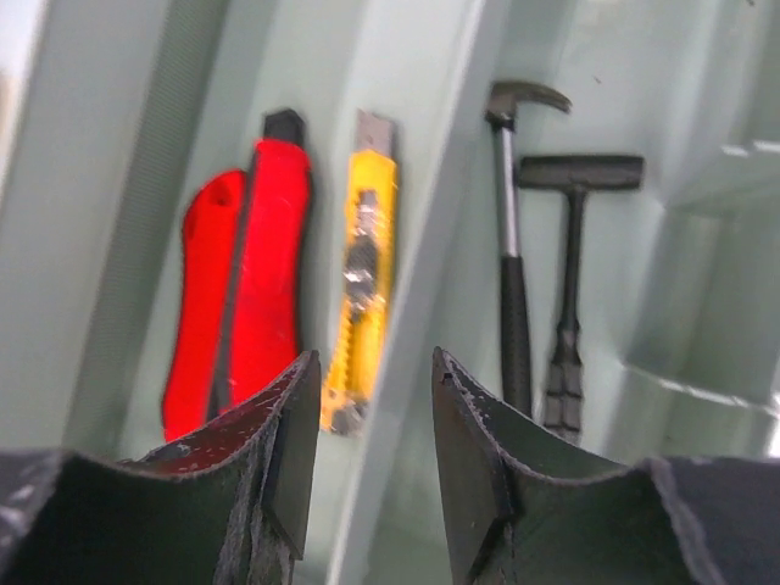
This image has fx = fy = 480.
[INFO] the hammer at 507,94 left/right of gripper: Right
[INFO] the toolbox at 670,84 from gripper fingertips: 28.1 centimeters
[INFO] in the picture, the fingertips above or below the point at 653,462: Above
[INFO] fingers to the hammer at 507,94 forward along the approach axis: 22.4 centimeters
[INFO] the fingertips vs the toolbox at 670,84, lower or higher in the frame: Lower
